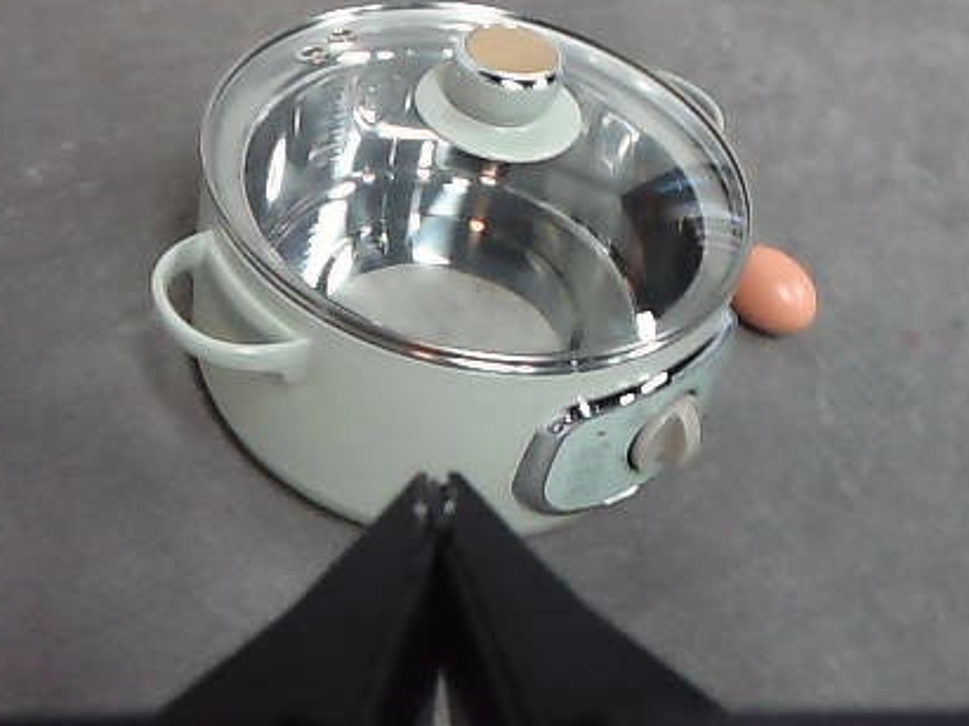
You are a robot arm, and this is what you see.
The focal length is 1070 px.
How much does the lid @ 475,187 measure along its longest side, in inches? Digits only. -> 9.3
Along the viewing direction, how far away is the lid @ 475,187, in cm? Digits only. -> 57.0
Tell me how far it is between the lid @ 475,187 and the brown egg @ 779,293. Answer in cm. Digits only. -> 18.3
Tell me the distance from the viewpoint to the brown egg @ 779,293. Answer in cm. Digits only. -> 60.1
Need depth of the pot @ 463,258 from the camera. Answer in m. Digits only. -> 0.591
